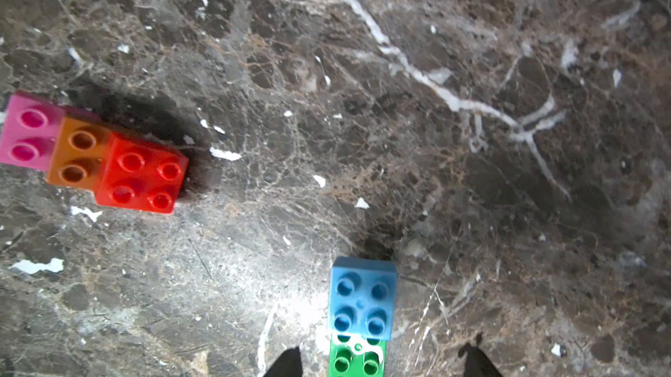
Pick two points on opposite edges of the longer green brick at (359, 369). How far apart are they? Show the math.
Real size ≈ 2.9 cm
Endpoints: (329, 366), (383, 372)
Size in the image = √((383 - 329)² + (372 - 366)²) = 54 px
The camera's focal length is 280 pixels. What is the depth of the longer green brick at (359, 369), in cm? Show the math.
Depth = focal length · real size / size in the image = 280 · 2.9 / 54 = 15.0 cm
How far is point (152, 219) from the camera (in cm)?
17.3
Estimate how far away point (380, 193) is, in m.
0.172
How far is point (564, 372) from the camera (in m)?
0.181
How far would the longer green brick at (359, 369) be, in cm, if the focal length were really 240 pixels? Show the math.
Depth = focal length · real size / size in the image = 240 · 2.9 / 54 = 12.9 cm
